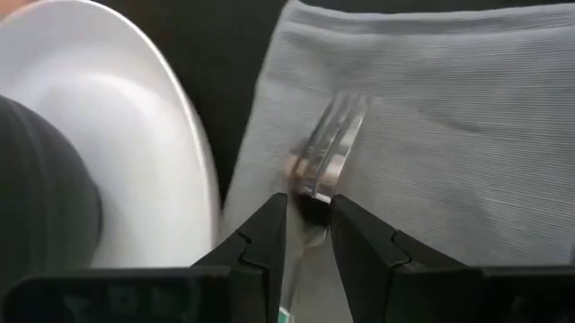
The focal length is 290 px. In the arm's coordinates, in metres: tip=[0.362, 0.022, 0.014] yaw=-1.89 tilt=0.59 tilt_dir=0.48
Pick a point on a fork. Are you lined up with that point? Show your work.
Fork: at (328, 153)
Where the gripper would land: (319, 208)
Gap right in the image ~ 0.002 m
Gap up in the image ~ 0.022 m
Image right, in the arm's axes = (cos(yaw), sin(yaw)) = (cos(-1.89), sin(-1.89)) = (-0.314, -0.949)
Image up, in the arm's axes = (-sin(yaw), cos(yaw)) = (0.949, -0.314)
Move = gap right * image right + gap up * image up = 0.002 * (-0.314, -0.949) + 0.022 * (0.949, -0.314) = (0.020, -0.009) m
New position = tip + move = (0.362, 0.022) + (0.020, -0.009) = (0.382, 0.013) m
Distance to move = sqrt(0.020**2 + (-0.009)**2) = 0.022 m
Lined up (within 0.02 m)? 0.022 >= 0.02, so no
